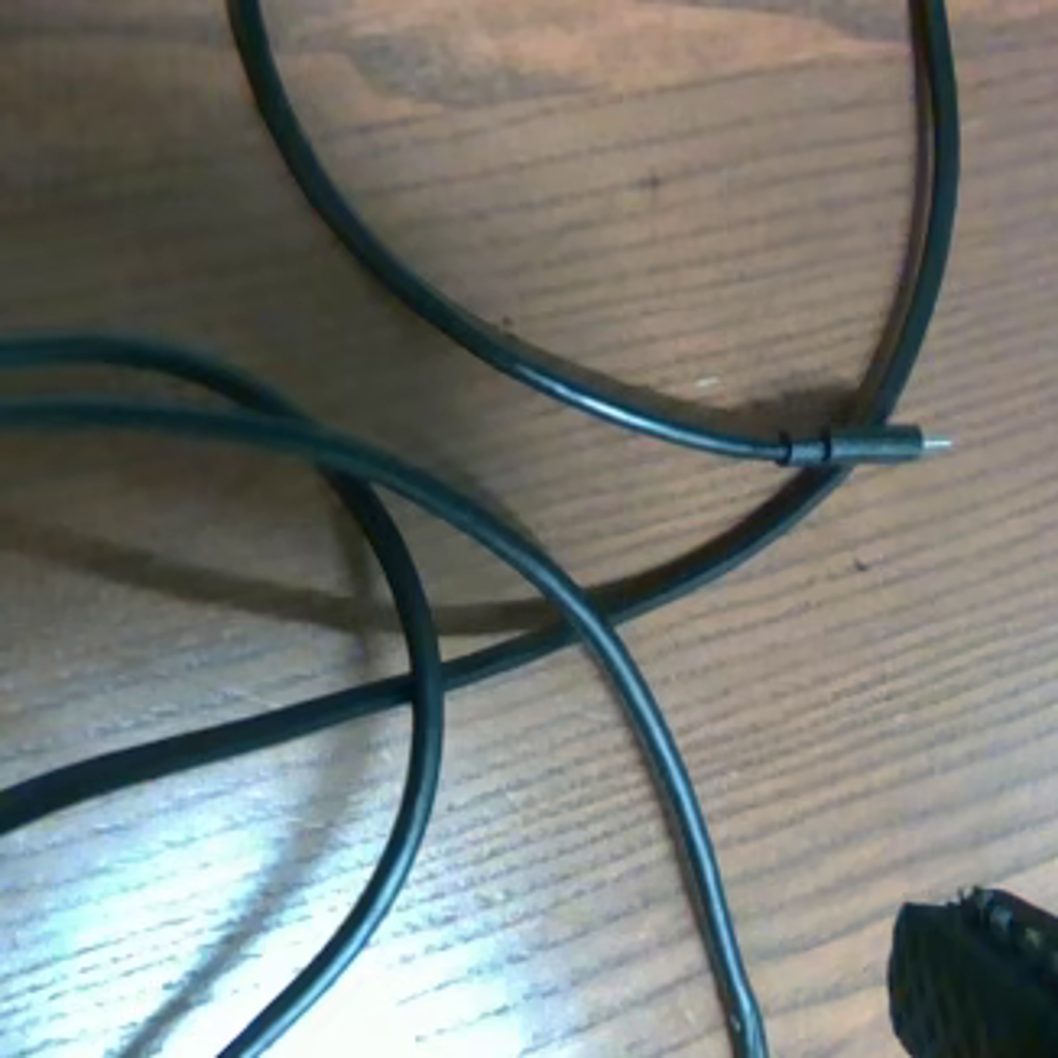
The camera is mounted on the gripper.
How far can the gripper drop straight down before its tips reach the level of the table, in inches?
Approx. 2.8 in

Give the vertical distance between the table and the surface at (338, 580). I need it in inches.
Approx. 0.0 in

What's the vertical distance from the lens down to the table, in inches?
Approx. 6.4 in

